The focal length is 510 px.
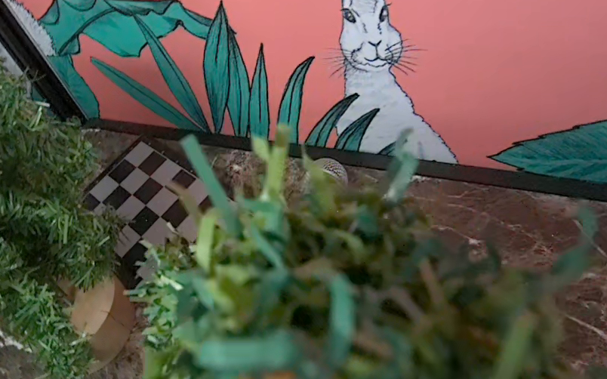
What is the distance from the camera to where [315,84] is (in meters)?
0.600

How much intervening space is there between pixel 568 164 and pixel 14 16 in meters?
0.738

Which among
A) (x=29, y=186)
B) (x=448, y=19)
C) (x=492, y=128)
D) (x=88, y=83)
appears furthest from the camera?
(x=88, y=83)

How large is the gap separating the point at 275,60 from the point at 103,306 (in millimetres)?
319

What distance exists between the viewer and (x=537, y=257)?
0.498m

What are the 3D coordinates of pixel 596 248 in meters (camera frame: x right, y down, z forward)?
(0.259, 0.049, 0.492)

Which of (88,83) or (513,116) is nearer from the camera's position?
(513,116)

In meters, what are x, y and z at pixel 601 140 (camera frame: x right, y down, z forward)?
(0.282, -0.045, 0.525)

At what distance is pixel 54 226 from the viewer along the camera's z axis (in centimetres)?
39.0

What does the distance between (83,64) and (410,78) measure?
0.486m

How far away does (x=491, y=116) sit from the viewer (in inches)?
21.55

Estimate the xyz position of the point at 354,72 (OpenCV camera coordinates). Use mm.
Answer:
(53, -120, 567)

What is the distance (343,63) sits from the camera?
560mm

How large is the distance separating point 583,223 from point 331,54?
287 millimetres

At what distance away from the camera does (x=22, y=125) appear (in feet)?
1.252

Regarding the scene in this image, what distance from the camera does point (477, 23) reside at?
1.561ft

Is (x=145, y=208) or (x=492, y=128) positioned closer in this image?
(x=492, y=128)

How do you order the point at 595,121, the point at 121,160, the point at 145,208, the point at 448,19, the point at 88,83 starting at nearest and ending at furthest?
the point at 448,19, the point at 595,121, the point at 145,208, the point at 121,160, the point at 88,83

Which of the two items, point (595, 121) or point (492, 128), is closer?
point (595, 121)

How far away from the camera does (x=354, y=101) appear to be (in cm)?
59.8

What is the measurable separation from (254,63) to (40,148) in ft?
0.944

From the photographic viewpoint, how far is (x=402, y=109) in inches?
22.96

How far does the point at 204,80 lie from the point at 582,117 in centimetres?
42.7
